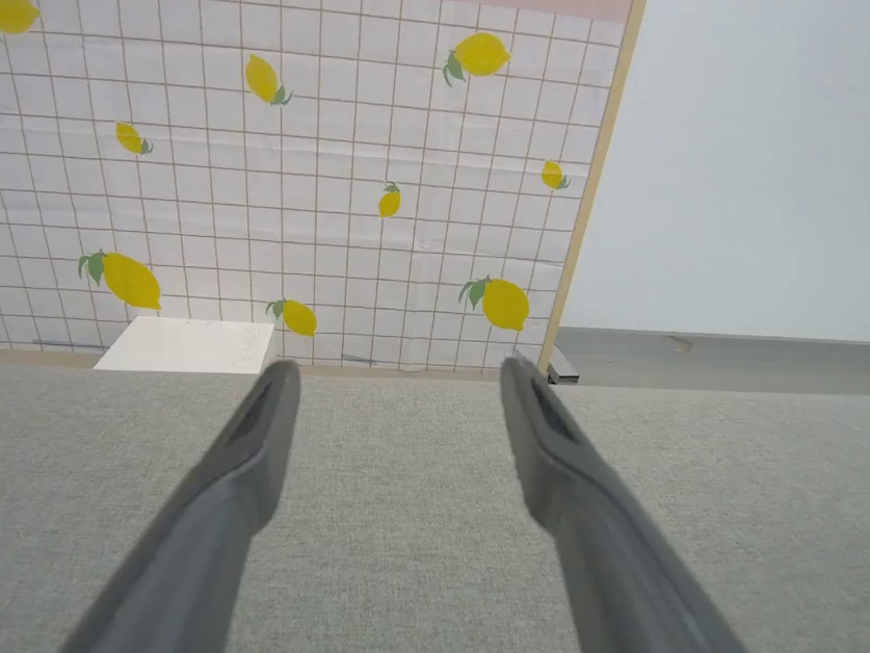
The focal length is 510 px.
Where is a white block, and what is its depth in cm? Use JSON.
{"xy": [187, 346], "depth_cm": 76.6}
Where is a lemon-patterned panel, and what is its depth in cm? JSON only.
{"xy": [183, 173], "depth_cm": 72.3}
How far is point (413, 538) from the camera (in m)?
0.22
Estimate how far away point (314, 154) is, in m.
0.72
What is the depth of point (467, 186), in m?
0.75
